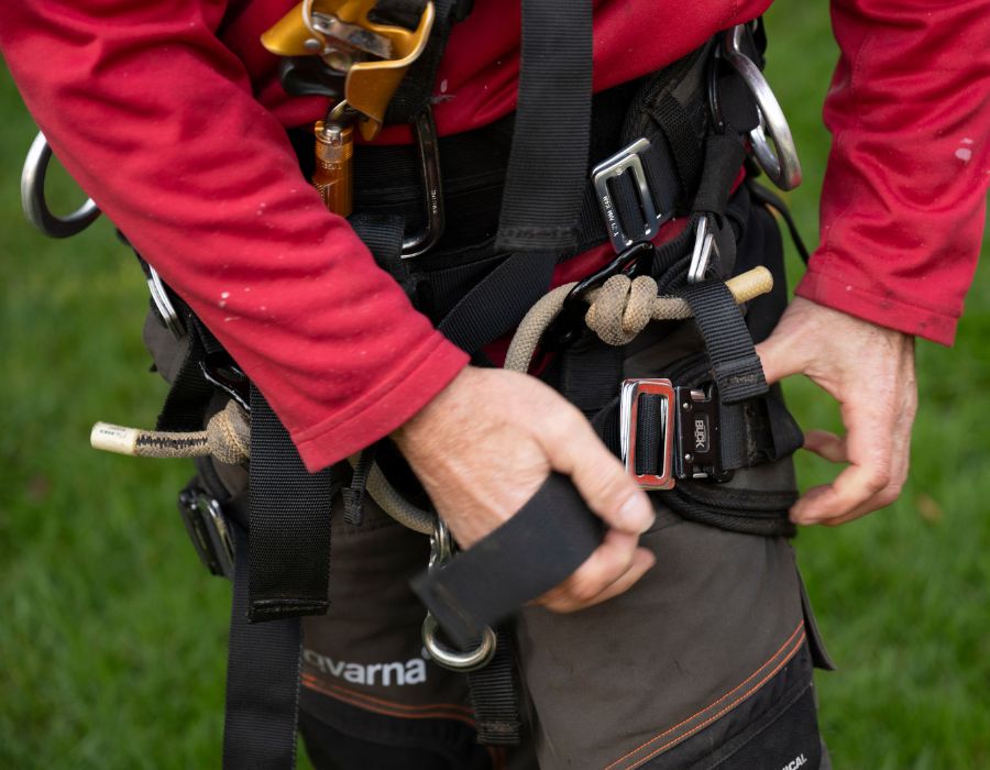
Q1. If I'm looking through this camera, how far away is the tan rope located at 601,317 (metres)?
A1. 0.980 m

